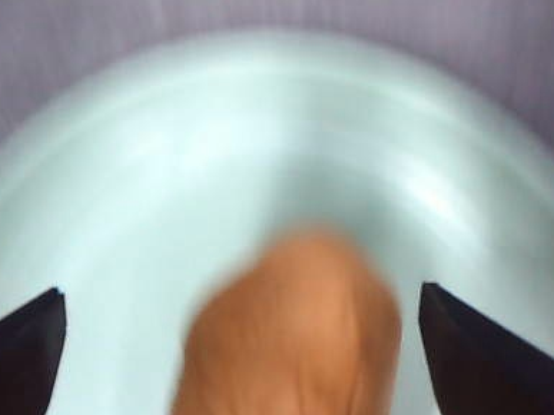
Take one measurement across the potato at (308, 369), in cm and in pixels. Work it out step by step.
Actual size ~ 4.6 cm
Opposite edges: (183, 357), (394, 378)
Apparent size = sqrt((394 - 183)**2 + (378 - 357)**2) = 212 px
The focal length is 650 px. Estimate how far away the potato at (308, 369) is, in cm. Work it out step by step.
Distance from the camera = focal length * actual size / apparent size = 650 * 4.6 / 212 = 14.1 cm
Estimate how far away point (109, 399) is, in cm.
19.0
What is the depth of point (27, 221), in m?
0.197
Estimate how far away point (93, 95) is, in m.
0.190
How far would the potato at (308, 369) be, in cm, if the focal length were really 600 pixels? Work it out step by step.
Distance from the camera = focal length * actual size / apparent size = 600 * 4.6 / 212 = 13.0 cm
